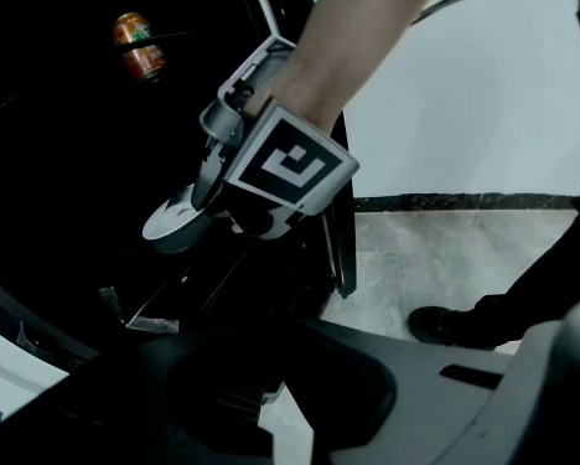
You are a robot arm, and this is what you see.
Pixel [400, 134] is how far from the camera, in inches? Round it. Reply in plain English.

Measured from the camera, pixel [400, 134] is 21 inches away.

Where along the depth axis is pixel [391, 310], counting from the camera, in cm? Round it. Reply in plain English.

Relative to the camera, pixel [391, 310] sits at a depth of 51 centimetres.

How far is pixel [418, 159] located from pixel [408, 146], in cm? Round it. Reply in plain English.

From pixel [418, 159] to pixel [408, 146] it is 6 centimetres.

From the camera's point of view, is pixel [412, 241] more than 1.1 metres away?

No

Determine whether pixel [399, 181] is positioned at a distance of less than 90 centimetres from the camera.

Yes

